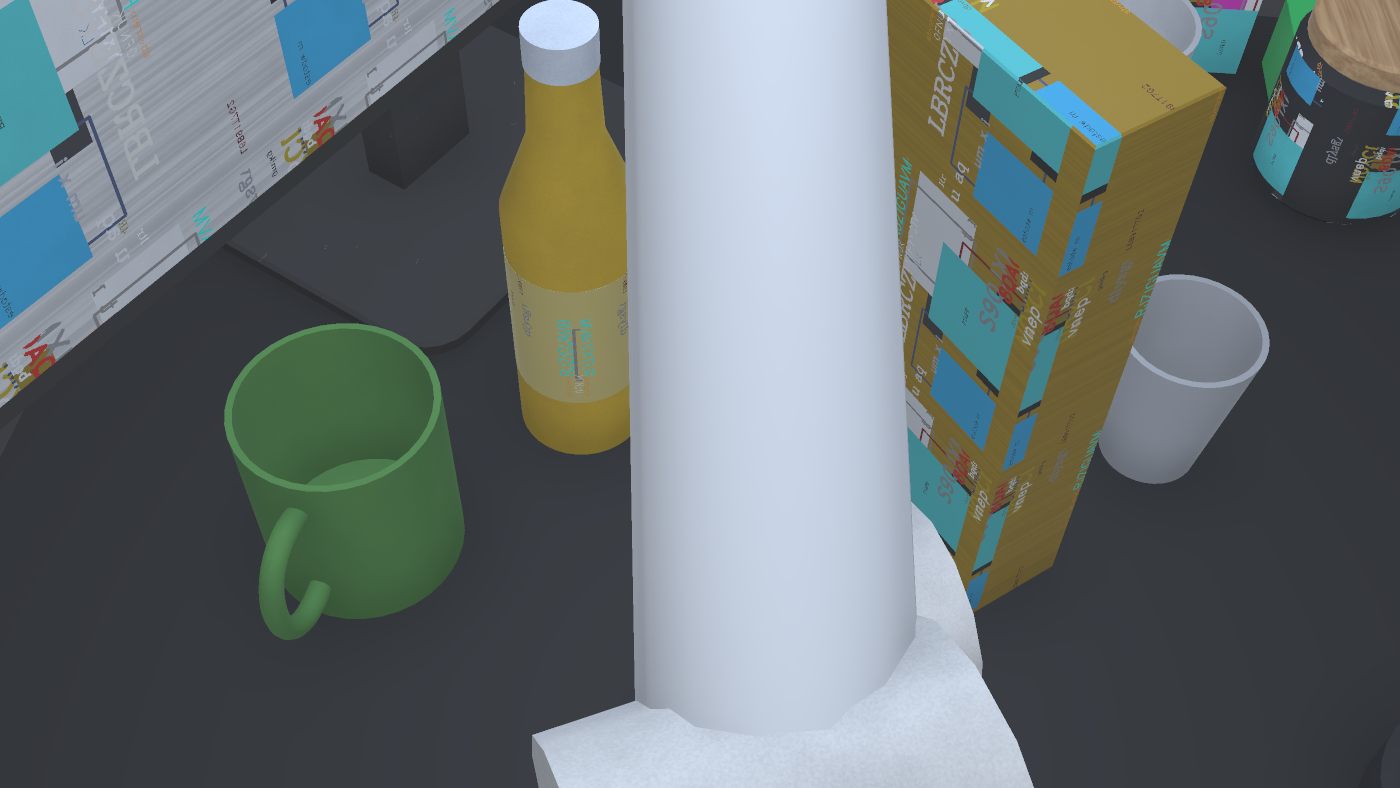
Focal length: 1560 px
- the mug at (339, 435) range from camera (cm): 71.9
- depth order the bottle at (567, 240) vs the cup at (1186, 347) - farther: cup
- pixel (701, 707) depth value (cm): 32.1
